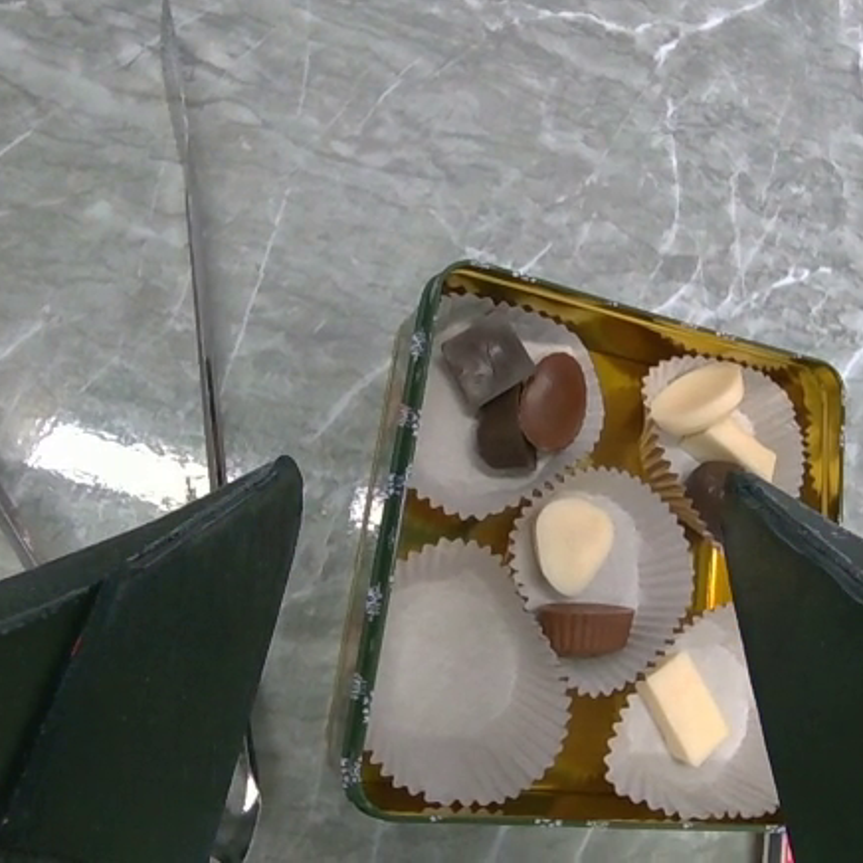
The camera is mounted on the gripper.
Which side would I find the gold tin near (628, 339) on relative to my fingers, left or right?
Right.
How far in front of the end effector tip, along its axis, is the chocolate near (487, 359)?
10.7cm.
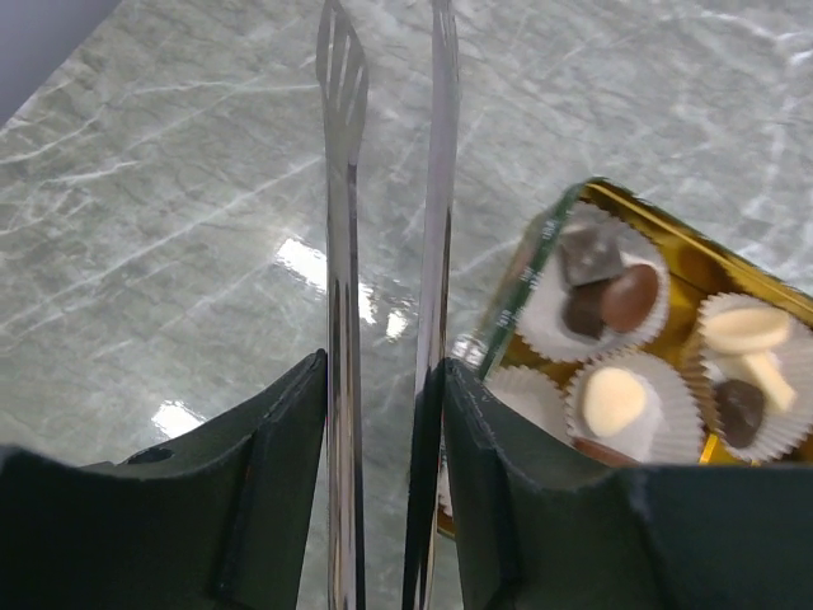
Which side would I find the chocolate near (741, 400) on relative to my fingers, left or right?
Right.
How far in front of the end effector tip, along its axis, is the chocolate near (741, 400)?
4.3cm.
